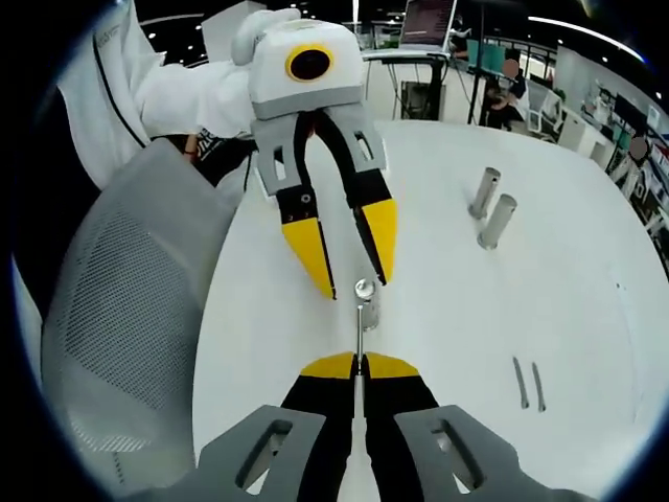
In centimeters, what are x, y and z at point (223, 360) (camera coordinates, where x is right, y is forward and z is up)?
(-11.4, 16.7, -9.5)

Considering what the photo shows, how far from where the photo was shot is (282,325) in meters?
0.185

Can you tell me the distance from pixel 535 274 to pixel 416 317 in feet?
0.517

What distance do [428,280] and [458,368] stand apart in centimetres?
8.6

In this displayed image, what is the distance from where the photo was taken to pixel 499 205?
0.571 feet

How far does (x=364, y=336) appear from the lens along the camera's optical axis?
0.573 ft

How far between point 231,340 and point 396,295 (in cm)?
16.0

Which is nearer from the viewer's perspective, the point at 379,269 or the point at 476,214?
the point at 379,269

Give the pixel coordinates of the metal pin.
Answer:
(361,332)

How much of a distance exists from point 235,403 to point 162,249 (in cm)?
18.4

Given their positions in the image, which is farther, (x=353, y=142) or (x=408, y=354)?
(x=408, y=354)

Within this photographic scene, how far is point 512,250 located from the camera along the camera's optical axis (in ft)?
0.680

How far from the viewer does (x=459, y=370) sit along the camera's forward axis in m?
0.146

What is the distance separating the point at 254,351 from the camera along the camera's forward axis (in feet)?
0.563

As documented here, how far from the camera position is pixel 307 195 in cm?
12.3

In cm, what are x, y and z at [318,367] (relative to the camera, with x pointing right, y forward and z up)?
(-1.3, 8.9, -4.8)

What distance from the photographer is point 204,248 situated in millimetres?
245

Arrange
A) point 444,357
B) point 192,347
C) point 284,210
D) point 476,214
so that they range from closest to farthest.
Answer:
point 284,210, point 444,357, point 192,347, point 476,214
